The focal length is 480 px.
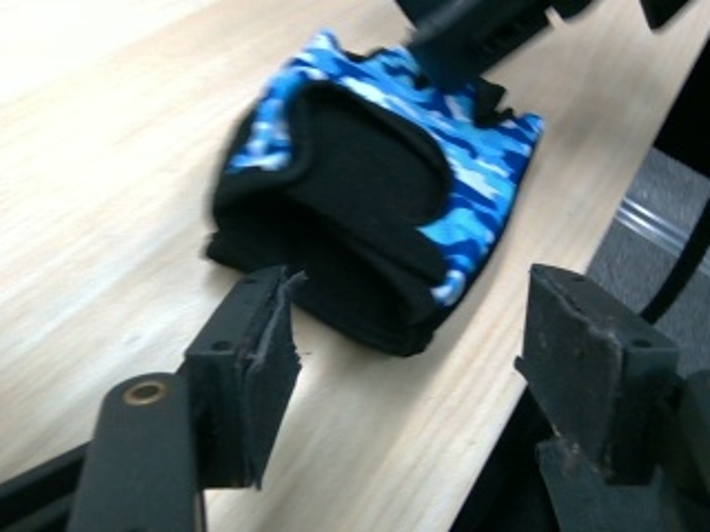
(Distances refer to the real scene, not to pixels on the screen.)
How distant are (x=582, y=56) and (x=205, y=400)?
0.833 feet

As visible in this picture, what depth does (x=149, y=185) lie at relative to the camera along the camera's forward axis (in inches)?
6.16

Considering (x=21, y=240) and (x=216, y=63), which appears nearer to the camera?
(x=21, y=240)

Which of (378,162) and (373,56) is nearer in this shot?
(378,162)

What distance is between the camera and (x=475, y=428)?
13.2 centimetres

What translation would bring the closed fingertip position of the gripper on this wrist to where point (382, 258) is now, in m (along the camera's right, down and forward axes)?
(-0.007, -0.009, 0.008)

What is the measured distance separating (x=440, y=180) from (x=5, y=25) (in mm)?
173

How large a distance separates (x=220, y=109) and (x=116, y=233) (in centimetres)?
6.3

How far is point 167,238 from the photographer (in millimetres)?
147

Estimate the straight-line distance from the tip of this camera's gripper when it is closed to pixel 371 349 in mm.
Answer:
32

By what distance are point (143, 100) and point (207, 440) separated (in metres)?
0.146

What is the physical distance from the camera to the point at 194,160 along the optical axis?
16.5cm

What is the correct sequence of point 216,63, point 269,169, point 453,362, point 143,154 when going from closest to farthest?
point 269,169 < point 453,362 < point 143,154 < point 216,63

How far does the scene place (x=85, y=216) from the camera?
0.147m

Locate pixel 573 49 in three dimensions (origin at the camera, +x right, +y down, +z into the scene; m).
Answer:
(0.113, -0.112, 0.243)

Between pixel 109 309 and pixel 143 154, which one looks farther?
pixel 143 154

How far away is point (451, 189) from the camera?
0.143 meters

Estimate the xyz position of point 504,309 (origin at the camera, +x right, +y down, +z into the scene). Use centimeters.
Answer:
(4.8, 1.4, 15.3)

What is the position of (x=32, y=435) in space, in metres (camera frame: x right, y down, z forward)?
(-0.075, 0.039, 0.113)

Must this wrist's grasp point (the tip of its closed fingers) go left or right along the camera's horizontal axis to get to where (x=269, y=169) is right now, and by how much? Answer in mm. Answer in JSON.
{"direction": "left", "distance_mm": 35}

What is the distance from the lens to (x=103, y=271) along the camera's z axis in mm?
138

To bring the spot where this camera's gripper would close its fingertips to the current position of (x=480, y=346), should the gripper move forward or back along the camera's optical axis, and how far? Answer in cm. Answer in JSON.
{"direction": "forward", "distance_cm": 3.2}

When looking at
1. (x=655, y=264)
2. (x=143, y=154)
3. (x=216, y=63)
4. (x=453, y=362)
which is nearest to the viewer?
(x=453, y=362)

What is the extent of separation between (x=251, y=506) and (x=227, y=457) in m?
0.051

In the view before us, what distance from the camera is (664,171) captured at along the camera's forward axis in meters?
1.164

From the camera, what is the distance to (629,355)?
6.6cm
